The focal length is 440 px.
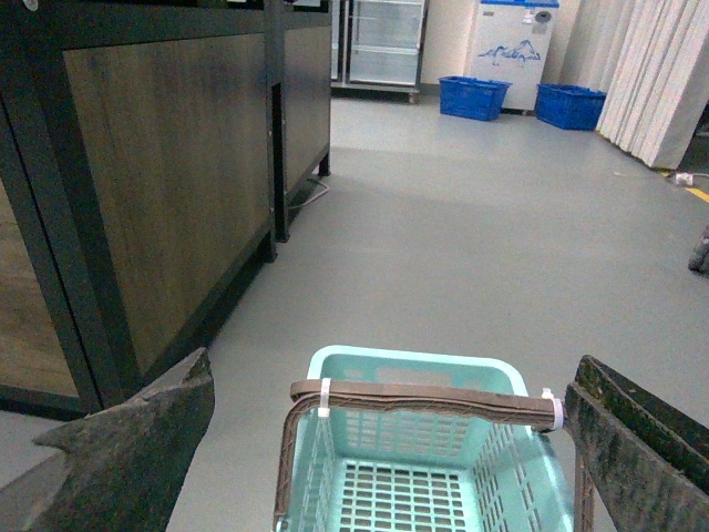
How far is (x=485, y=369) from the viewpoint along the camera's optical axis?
0.62 meters

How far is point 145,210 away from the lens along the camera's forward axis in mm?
618

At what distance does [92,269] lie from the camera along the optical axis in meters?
0.52

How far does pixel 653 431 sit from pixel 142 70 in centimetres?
66.7

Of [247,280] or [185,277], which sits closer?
[185,277]

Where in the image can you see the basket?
(415, 364)

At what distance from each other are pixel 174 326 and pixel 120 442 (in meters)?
0.71

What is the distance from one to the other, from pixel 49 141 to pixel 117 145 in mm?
105

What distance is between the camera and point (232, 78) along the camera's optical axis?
85.5 centimetres

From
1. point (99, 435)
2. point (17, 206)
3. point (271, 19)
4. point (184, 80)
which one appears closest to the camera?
point (99, 435)

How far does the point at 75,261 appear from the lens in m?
0.52

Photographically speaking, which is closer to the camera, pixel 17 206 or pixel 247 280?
pixel 17 206

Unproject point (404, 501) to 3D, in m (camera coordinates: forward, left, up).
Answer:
(0.633, -0.073, -0.330)

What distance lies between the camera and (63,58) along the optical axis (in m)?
0.45

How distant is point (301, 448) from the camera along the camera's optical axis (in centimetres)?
45.4

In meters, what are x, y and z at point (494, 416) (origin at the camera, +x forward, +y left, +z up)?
(0.405, -0.129, -0.133)

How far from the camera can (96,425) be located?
6.7 cm

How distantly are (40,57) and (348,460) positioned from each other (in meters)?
0.64
